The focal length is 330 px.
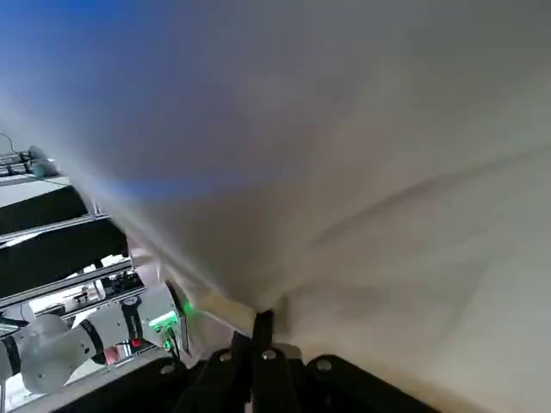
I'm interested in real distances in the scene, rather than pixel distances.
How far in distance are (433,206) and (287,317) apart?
9.2 cm

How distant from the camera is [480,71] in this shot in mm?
142

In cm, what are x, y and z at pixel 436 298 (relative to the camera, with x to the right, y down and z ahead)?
(8.4, 4.8, 17.4)

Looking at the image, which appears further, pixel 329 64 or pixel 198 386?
pixel 329 64

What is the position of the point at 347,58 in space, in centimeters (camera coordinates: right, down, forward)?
(3.5, -7.4, 16.5)

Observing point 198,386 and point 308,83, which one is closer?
point 198,386

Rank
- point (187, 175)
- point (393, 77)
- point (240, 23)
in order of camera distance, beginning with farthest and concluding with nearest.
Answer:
point (187, 175)
point (240, 23)
point (393, 77)

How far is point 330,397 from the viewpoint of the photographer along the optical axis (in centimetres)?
9.7

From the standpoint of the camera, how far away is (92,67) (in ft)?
0.792

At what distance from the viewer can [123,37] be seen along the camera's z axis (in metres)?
0.230

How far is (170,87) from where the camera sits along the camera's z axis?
0.698ft

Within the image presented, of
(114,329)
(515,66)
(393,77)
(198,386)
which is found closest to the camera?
(198,386)

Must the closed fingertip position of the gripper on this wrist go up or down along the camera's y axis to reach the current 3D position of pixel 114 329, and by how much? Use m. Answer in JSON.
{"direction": "down", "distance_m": 0.280}

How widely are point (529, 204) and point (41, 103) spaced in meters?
0.325

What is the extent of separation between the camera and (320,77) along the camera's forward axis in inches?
6.82

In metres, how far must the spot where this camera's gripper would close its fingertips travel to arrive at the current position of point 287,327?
0.024

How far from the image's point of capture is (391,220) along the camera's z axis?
170mm

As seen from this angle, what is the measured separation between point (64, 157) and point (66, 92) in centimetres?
4.9

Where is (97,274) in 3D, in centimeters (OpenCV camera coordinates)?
(-79.9, 29.9, 147.9)

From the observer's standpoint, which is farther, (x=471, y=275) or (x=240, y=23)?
(x=240, y=23)

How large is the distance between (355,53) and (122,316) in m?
0.985

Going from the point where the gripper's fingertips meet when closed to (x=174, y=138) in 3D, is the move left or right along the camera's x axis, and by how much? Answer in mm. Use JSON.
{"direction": "left", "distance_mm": 58}

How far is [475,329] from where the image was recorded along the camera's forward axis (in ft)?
0.556

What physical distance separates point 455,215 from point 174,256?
160 mm

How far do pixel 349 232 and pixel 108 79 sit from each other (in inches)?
7.90

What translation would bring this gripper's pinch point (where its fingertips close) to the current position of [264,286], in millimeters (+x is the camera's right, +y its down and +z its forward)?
(2, -12, 25)

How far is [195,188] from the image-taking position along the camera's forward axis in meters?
0.210
